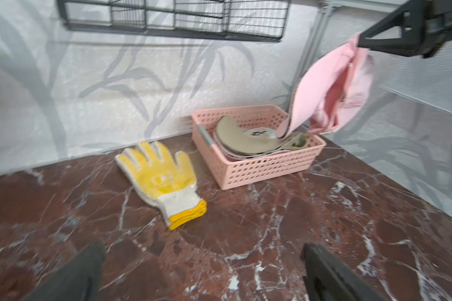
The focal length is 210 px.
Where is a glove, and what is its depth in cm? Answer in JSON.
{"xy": [163, 181], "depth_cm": 43.9}
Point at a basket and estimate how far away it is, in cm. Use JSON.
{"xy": [233, 174], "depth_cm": 43.1}
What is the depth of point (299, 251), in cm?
37.0
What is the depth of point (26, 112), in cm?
41.1
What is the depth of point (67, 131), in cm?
46.9
